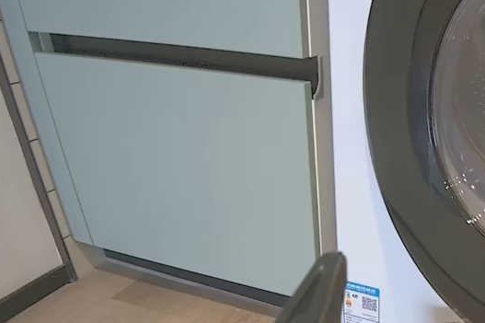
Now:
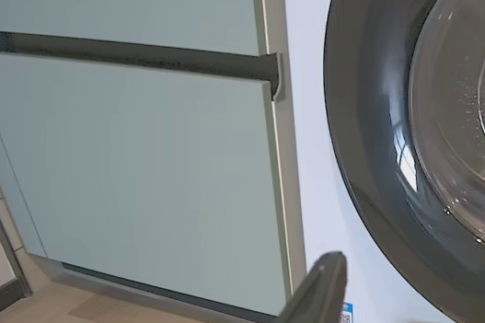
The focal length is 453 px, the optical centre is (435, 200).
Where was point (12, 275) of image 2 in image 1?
[59, 261]
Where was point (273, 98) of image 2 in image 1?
[313, 97]
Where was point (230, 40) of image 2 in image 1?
[275, 43]
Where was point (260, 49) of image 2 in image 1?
[304, 52]
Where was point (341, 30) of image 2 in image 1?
[378, 35]
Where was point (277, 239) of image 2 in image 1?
[311, 227]
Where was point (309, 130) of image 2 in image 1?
[345, 126]
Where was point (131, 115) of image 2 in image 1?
[180, 112]
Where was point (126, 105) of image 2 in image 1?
[177, 102]
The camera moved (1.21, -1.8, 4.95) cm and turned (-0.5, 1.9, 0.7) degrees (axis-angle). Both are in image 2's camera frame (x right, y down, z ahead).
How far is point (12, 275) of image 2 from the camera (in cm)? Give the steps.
Match in image 1: (59, 261)
Lens distortion: too large to triangulate
Depth by eye ≈ 88.9 cm
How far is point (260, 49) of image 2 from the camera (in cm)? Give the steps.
Match in image 1: (304, 52)
Lens distortion: small
Corrected for the turn = (304, 52) rotated by (0.5, -1.9, -0.7) degrees = (285, 48)
Disparity in x = 285 − 260 = 25 px
Pixels from centre = 285 − 435 = -150 px
Depth = (focal length × move right − pixels from centre × move ahead) / disparity = (453 × 1.21 − (-150) × 4.95) / 25 = (548.13 − (-742.5)) / 25 = 1290.63 / 25 = 51.6 cm
